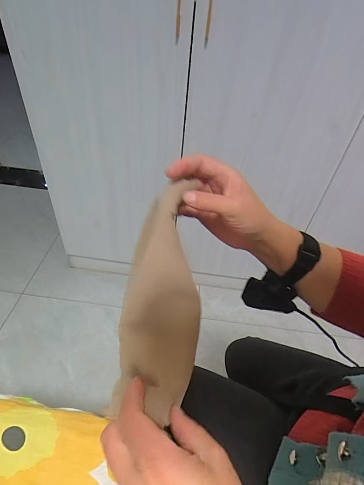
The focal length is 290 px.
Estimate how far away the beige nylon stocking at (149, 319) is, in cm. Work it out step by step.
Edge pixels: (190, 180), (160, 427)
Physical size: about 25.3 cm
Size in the image = sqrt((190 - 160)^2 + (427 - 180)^2) = 249 px
Depth = focal length * physical size / size in the image = 290 * 25.3 / 249 = 29.5 cm
